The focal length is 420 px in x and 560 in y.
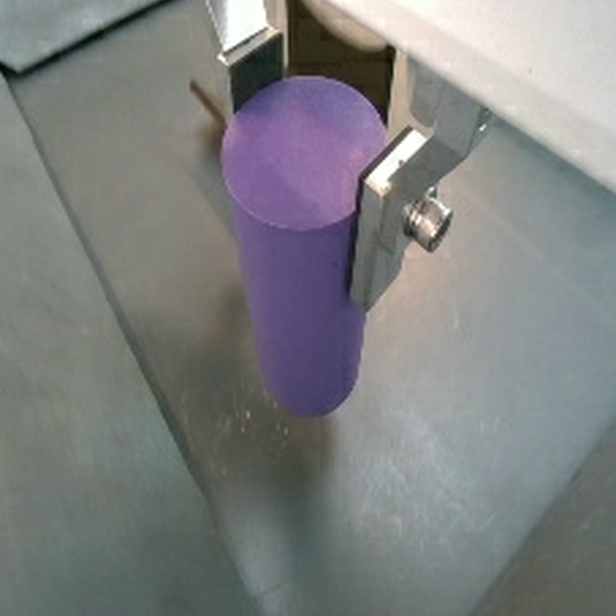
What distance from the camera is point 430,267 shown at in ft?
0.97

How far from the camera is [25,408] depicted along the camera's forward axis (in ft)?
0.63

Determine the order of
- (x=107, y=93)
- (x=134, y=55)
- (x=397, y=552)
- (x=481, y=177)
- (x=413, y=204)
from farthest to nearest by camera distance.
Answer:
(x=134, y=55) → (x=107, y=93) → (x=481, y=177) → (x=397, y=552) → (x=413, y=204)

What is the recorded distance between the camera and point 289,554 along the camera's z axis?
218 mm

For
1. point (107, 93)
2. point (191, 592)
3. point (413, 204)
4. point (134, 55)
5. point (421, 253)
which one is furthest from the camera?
point (134, 55)

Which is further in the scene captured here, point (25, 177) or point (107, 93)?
point (107, 93)

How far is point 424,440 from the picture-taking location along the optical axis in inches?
9.57

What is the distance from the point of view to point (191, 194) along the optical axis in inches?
13.03

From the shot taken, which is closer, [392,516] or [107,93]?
[392,516]

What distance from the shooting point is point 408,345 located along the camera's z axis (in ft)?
0.88

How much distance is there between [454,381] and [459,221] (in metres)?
0.10

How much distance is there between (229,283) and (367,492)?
13.8cm

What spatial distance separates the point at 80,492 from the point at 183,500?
0.05m

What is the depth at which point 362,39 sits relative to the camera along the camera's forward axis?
0.31m

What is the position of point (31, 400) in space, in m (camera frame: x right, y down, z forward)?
(-0.132, 0.033, 0.195)

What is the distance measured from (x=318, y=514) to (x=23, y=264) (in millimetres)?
208

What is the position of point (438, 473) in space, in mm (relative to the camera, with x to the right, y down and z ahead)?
(71, 68, 235)

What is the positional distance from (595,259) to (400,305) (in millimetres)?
139

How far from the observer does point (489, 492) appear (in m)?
0.23

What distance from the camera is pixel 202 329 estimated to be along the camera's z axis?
0.28 metres

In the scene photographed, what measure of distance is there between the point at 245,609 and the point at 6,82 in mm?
437

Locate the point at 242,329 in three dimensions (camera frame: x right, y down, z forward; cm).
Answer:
(-4.3, 1.1, 27.7)

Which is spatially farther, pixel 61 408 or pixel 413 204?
pixel 61 408
